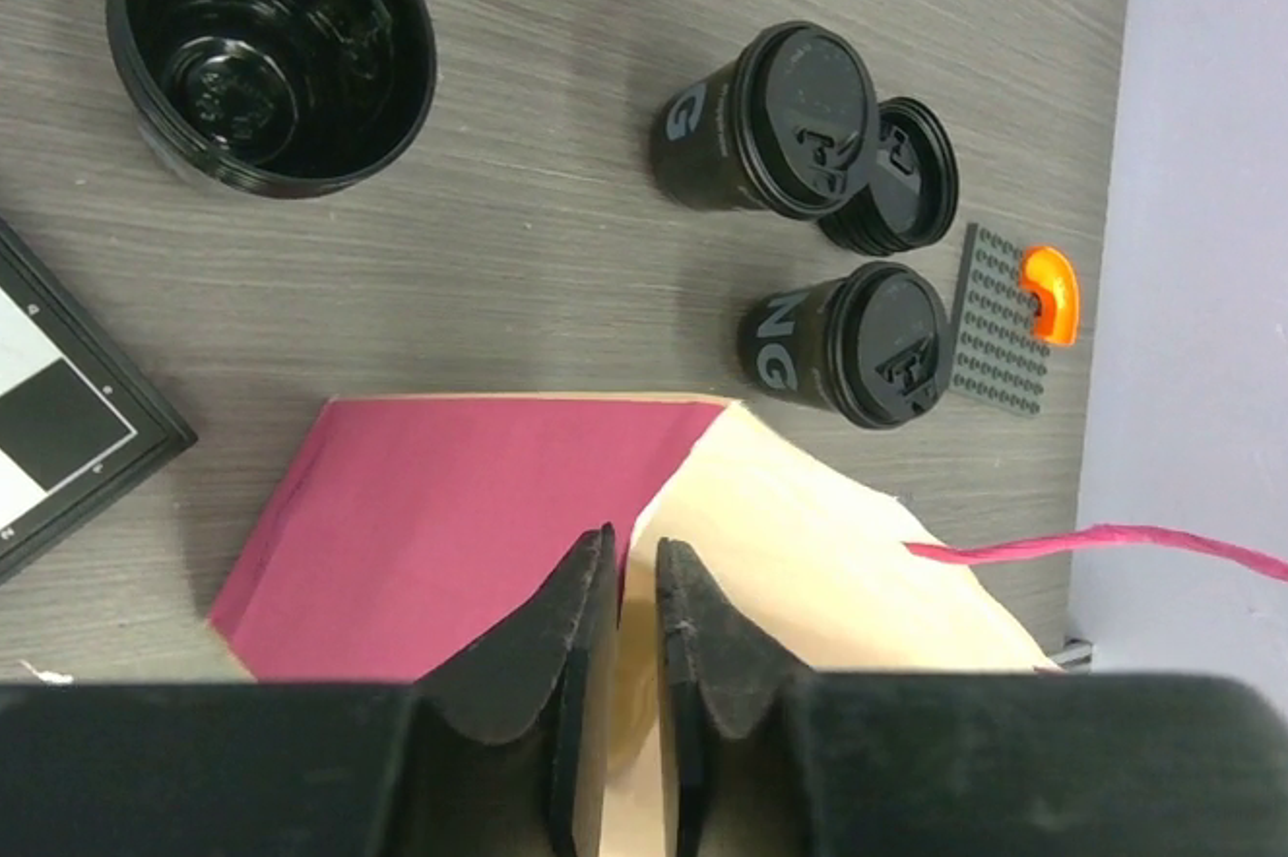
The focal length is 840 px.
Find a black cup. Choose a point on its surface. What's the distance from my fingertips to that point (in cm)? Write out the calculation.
Where the fingertips would meet: at (631, 553), depth ≈ 14.9 cm
Black cup: at (763, 132), depth ≈ 37.6 cm
Forward = object depth − fingertip depth = 37.6 − 14.9 = 22.7 cm
Right of the fingertips ≈ 5.5 cm
Down from the fingertips ≈ -16.2 cm
Straight-line distance = √(forward² + right² + down²) = √(22.7² + 5.5² + (-16.2)²) = 28.4 cm
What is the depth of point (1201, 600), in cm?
72.7
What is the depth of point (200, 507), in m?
0.35
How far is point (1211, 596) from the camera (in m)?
0.72
